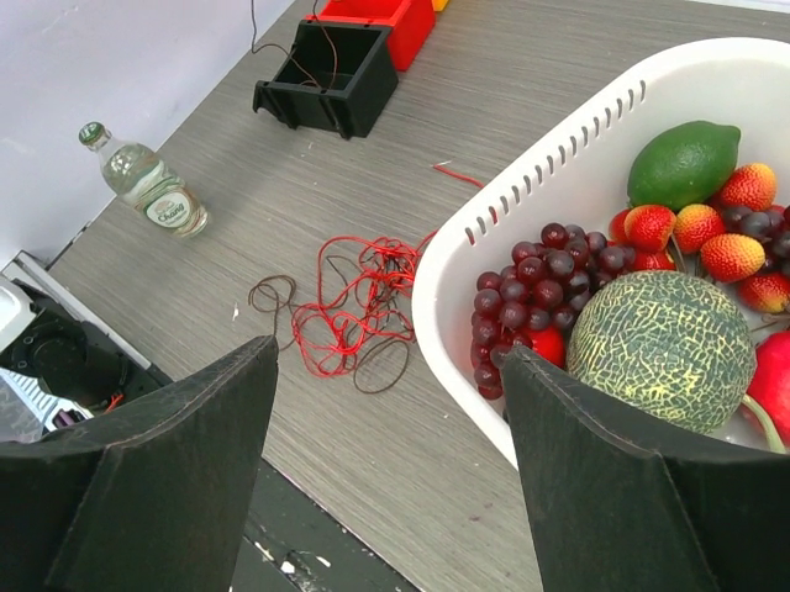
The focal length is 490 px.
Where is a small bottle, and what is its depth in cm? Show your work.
Location: (136, 173)
Opposite edges: (87, 124), (197, 233)
Size in the image = √((197 − 87)² + (233 − 124)²) = 155 px
True size ≈ 16.7 cm
Distance = focal length × true size / size in the image = 490 × 16.7 / 155 = 52.8 cm
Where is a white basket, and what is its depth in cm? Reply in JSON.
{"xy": [569, 179], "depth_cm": 37.9}
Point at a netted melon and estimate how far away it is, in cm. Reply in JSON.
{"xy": [662, 342], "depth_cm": 29.4}
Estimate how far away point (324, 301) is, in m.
0.52
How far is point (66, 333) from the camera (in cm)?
45.4
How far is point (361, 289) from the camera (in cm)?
51.7
